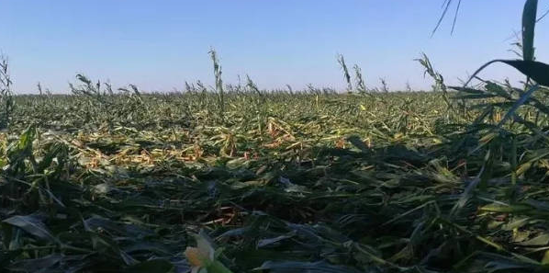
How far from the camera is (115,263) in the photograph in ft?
4.41

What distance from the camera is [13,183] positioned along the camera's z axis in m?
2.33

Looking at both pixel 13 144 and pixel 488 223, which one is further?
pixel 13 144

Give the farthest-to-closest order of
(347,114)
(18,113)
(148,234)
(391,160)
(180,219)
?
(18,113) → (347,114) → (391,160) → (180,219) → (148,234)

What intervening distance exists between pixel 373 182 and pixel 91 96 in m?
6.36

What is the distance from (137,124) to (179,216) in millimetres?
5698

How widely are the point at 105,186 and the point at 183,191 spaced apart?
14.0 inches

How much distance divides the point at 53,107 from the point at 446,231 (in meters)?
15.6

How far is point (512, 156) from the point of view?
1467mm

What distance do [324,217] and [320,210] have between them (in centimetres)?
6

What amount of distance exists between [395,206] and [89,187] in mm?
1365

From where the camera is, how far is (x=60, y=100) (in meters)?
21.7

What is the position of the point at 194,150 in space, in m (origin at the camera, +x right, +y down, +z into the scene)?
(-0.60, 0.10, 4.17)

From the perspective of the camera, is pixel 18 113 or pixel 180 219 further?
pixel 18 113

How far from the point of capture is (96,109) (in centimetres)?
881

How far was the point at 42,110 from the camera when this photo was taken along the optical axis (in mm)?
14120

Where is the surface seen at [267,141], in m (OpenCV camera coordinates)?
(-0.06, 0.04, 4.64)

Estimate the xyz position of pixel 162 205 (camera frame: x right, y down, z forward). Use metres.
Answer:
(-0.46, 0.29, 2.33)

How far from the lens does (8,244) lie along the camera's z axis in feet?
5.15

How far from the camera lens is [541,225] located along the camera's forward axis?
1.33m

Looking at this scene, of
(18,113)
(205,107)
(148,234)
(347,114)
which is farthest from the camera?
(18,113)

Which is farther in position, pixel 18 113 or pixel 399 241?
pixel 18 113

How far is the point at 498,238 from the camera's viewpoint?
1398mm
